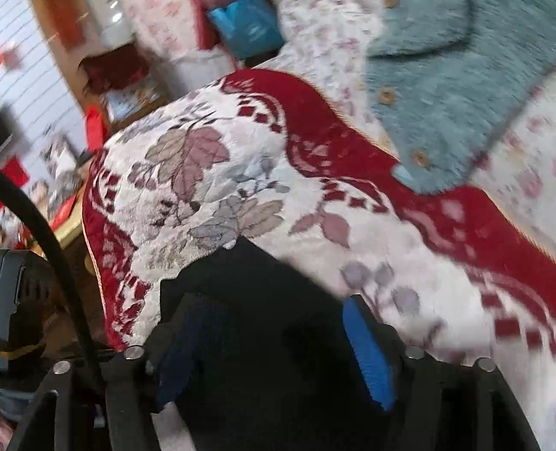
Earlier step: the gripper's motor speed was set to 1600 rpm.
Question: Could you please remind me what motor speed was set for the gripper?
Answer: 1600 rpm.

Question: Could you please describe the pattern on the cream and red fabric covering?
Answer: Leaves and flowers, with dark red bands.

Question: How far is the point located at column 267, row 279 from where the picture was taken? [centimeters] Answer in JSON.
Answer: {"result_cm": 19.7}

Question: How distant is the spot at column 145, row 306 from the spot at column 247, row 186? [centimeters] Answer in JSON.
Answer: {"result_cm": 24.1}

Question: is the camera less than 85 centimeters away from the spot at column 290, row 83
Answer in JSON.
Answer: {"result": true}

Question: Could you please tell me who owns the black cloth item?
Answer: I can't tell from the photo.

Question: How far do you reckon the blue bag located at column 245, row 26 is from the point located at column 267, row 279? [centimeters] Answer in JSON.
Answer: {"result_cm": 88.3}

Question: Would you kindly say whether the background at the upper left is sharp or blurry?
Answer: It is blurry.

